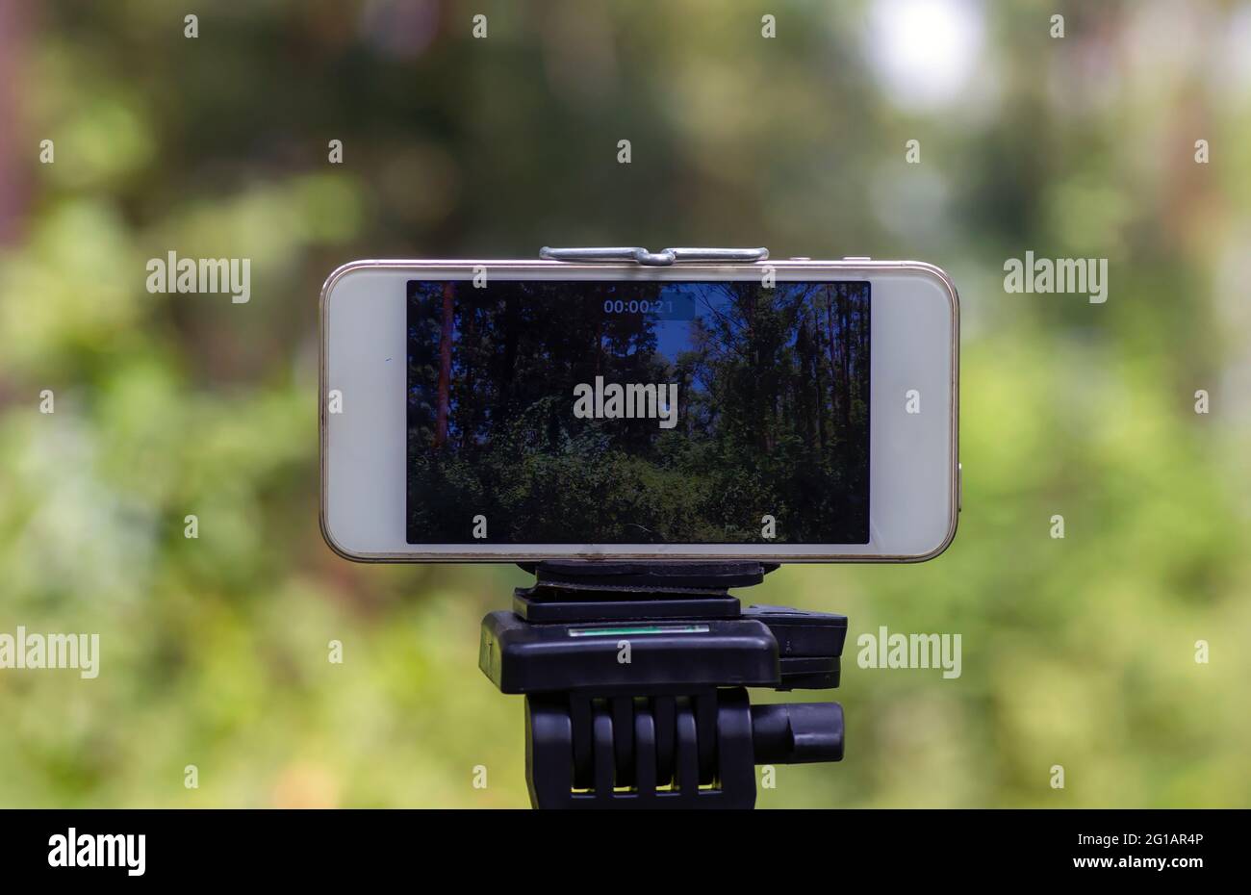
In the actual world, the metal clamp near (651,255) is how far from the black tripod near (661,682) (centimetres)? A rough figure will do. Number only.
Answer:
9
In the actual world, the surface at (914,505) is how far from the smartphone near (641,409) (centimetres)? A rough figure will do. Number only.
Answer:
7
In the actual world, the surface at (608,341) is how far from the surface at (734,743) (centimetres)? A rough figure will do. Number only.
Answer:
9
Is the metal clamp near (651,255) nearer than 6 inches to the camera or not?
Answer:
No.
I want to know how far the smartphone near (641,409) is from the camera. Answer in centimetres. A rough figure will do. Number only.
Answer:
33
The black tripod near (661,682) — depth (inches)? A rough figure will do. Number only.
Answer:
13
